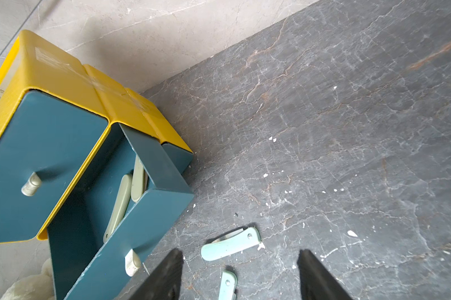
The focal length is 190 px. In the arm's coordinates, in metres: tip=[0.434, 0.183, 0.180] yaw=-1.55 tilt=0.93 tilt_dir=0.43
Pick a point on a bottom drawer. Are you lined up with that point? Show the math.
Bottom drawer: pixel (96, 266)
Spot straight below the gripper: (307, 239)
Gap right in the picture ≈ -0.185 m
Gap up in the picture ≈ -0.023 m
Picture right, in the arm's axes = (cos(yaw), sin(yaw)) = (cos(-1.55), sin(-1.55)) = (0.021, -1.000)
Picture up, in the arm's axes = (-sin(yaw), cos(yaw)) = (1.000, 0.021)
Move = gap right * picture right + gap up * picture up = -0.185 * (0.021, -1.000) + (-0.023) * (1.000, 0.021) = (-0.027, 0.185) m
Goal = tip + move = (0.434, 0.183) + (-0.027, 0.185) = (0.407, 0.368) m
Length of the move = sqrt((-0.027)^2 + 0.185^2) = 0.187 m
Lined up (within 0.02 m)? 0.187 >= 0.02, so no
